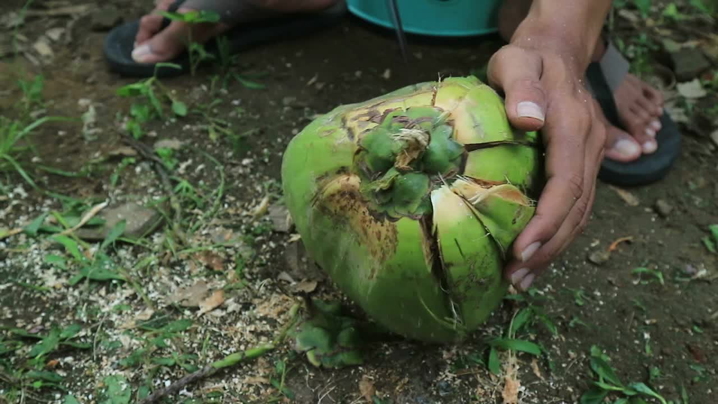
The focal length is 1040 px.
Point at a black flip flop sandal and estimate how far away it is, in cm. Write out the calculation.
Pixel: (664, 137)
Edge pixels: (607, 44), (653, 182)
Apparent size = sqrt((653 - 607)^2 + (182 - 44)^2) = 145 px
Physical size ≈ 13.8 cm
Depth = focal length * physical size / apparent size = 1040 * 13.8 / 145 = 99.0 cm
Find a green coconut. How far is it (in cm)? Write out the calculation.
Pixel: (415, 203)
Edge pixels: (404, 89), (430, 341)
Apparent size = sqrt((430 - 404)^2 + (341 - 89)^2) = 253 px
Physical size ≈ 17.1 cm
Depth = focal length * physical size / apparent size = 1040 * 17.1 / 253 = 70.3 cm
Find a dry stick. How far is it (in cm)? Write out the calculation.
Pixel: (164, 179)
Edge pixels: (126, 133), (187, 243)
Apparent size = sqrt((187 - 126)^2 + (243 - 133)^2) = 126 px
Physical size ≈ 11.3 cm
Depth = focal length * physical size / apparent size = 1040 * 11.3 / 126 = 93.3 cm
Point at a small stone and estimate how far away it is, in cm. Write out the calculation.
Pixel: (132, 224)
Edge pixels: (74, 232), (161, 214)
Apparent size = sqrt((161 - 74)^2 + (232 - 214)^2) = 89 px
Physical size ≈ 7.6 cm
Depth = focal length * physical size / apparent size = 1040 * 7.6 / 89 = 88.8 cm
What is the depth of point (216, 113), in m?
1.01
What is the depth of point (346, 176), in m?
0.71
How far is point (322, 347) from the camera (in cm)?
79.6
